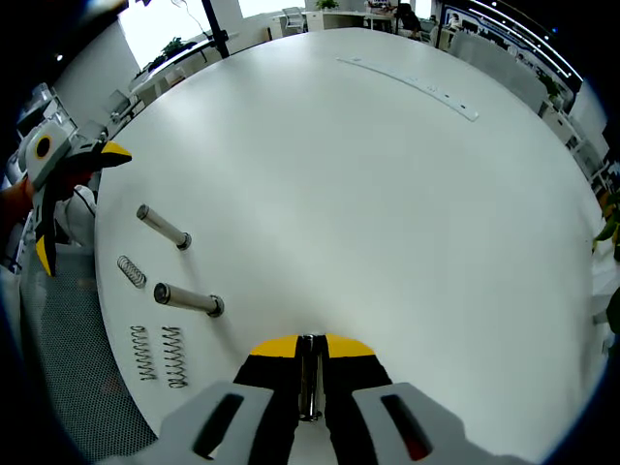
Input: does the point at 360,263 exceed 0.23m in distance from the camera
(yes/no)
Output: no
